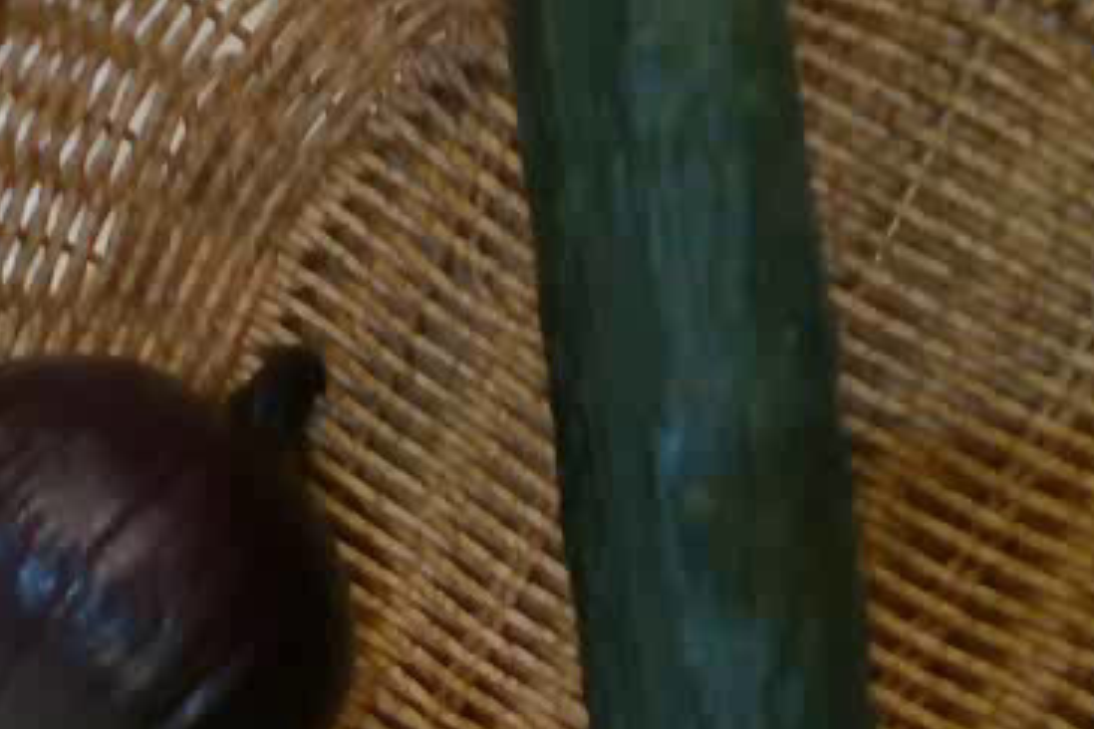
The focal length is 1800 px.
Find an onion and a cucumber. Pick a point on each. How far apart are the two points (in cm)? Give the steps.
Onion: at (91, 587), depth ≈ 24.9 cm
Cucumber: at (656, 73), depth ≈ 23.4 cm
Gap in the image plane ≈ 10.1 cm
Depth gap = 24.9 - 23.4 = 1.5 cm
Total distance = √(gap in the image plane² + depth gap²) = √(10.1² + 1.5²) = 10.2 cm
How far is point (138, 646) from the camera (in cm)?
25.0
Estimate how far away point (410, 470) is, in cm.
30.3
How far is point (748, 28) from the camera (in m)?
0.236
